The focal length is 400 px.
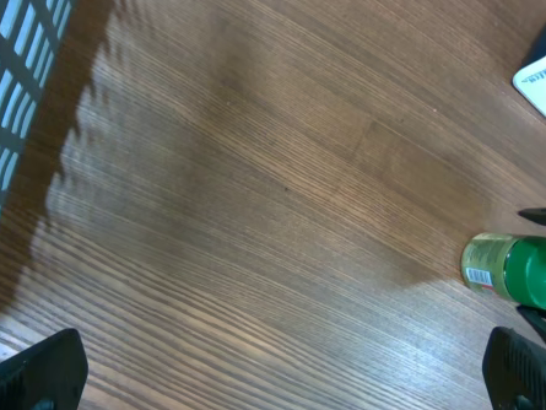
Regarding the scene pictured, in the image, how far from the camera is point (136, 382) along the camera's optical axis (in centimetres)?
33.3

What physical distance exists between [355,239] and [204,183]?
0.154 meters

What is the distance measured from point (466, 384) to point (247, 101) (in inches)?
14.72

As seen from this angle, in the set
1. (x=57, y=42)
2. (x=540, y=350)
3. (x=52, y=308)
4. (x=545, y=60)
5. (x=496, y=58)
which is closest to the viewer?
(x=540, y=350)

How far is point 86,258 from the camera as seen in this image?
0.325 meters

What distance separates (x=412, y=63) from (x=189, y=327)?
1.107 feet

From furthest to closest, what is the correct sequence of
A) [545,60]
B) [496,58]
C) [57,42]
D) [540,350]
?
[496,58] → [545,60] → [57,42] → [540,350]

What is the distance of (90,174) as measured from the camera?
1.070ft

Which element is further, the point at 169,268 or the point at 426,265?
the point at 426,265

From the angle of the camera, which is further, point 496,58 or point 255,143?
point 496,58

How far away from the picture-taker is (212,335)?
13.76 inches

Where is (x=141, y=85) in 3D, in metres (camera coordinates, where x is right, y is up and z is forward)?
(-0.110, 0.100, 0.338)

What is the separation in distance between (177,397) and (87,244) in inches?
5.89

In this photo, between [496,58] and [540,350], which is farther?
[496,58]

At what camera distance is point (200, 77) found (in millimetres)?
350

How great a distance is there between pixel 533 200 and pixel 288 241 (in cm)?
29.7

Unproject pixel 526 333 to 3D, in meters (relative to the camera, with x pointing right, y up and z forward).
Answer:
(0.291, -0.147, 0.440)

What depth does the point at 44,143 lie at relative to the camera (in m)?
0.318

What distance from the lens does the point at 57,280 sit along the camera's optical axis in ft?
1.047

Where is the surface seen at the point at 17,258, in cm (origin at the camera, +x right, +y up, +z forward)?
(-19.7, -4.1, 31.2)

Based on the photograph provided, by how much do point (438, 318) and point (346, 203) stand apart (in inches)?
6.33

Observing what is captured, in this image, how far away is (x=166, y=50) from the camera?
0.343 metres

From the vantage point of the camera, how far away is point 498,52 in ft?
1.426
